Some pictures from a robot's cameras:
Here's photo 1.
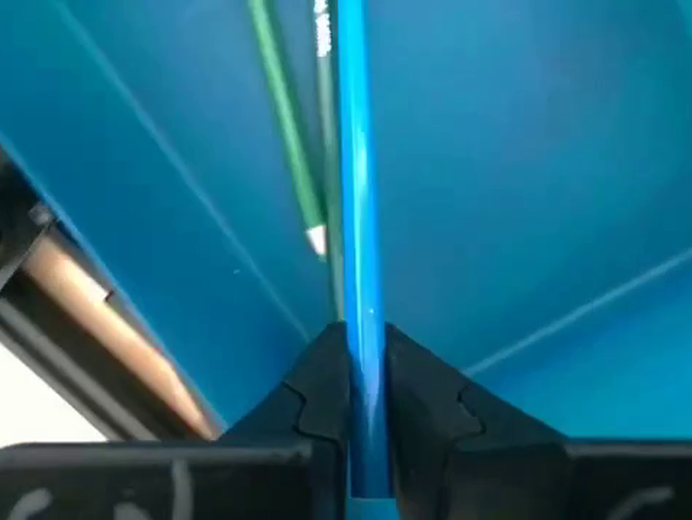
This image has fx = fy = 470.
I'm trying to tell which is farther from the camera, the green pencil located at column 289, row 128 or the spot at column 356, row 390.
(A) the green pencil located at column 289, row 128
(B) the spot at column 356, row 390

A

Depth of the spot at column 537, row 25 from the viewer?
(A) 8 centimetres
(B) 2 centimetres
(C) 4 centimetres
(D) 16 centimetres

D

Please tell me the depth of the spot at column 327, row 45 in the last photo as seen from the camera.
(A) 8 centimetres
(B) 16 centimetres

B

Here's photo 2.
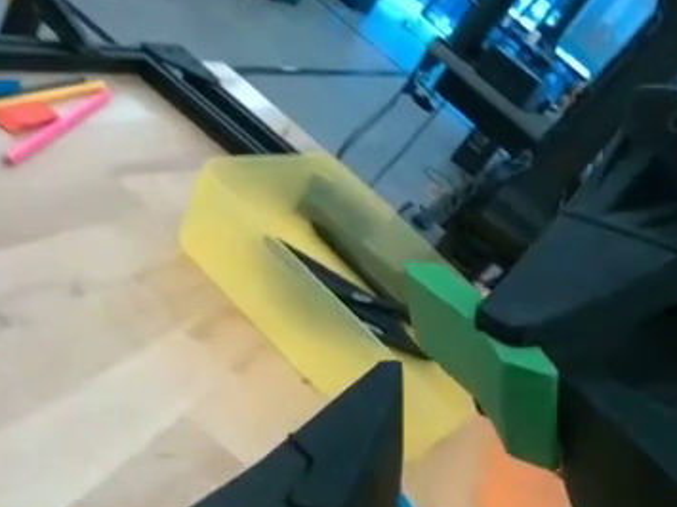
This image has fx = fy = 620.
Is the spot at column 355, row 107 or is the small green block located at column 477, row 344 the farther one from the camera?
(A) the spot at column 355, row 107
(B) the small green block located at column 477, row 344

A

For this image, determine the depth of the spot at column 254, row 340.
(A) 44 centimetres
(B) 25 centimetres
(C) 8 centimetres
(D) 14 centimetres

A

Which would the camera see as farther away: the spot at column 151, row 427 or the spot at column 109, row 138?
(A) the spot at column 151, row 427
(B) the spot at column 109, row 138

B

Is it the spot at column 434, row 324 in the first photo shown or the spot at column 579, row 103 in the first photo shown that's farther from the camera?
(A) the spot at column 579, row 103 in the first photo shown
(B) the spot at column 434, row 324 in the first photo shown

B

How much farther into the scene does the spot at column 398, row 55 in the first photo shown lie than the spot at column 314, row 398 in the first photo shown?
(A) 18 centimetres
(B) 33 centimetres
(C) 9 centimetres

C

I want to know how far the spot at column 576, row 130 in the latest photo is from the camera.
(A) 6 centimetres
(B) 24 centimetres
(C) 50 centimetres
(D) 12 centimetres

C

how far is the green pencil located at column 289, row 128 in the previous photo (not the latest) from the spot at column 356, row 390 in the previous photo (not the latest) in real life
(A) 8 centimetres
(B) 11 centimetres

B

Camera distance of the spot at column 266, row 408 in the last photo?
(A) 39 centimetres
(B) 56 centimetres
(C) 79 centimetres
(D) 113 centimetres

A

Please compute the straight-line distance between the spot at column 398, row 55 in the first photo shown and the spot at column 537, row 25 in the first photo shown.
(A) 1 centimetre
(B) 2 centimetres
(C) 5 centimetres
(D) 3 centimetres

C

